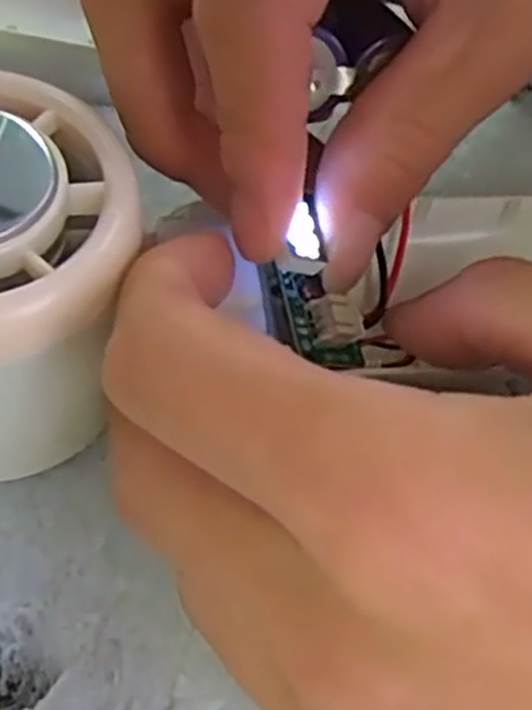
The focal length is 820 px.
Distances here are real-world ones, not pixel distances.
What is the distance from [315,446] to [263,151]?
56 mm

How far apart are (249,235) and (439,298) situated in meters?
0.034

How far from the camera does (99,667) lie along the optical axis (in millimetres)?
140

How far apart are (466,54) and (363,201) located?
0.097 ft

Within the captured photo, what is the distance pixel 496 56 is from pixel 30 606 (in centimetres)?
12.5

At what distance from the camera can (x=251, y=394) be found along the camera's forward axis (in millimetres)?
101

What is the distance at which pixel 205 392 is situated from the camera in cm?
10.2

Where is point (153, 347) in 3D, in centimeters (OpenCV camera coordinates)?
(-1.5, -0.1, 10.6)

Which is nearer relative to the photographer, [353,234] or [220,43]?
[220,43]

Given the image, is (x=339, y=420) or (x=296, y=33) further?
(x=296, y=33)

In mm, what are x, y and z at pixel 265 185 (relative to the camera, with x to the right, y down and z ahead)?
(0, -27, 133)

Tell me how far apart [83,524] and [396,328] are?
0.223 ft

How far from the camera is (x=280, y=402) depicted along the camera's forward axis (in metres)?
0.099

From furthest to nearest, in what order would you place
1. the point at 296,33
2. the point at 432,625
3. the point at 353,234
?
the point at 353,234
the point at 296,33
the point at 432,625

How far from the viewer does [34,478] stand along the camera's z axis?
6.14 inches

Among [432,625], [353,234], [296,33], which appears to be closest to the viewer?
[432,625]

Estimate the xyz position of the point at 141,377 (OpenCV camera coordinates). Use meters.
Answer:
(-0.016, 0.003, 0.105)

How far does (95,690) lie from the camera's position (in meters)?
0.137

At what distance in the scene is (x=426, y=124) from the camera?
14.2 cm

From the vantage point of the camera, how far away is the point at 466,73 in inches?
5.55

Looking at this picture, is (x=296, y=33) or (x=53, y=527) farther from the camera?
(x=53, y=527)

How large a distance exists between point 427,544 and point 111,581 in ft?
0.251

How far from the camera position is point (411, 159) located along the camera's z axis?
0.472 feet
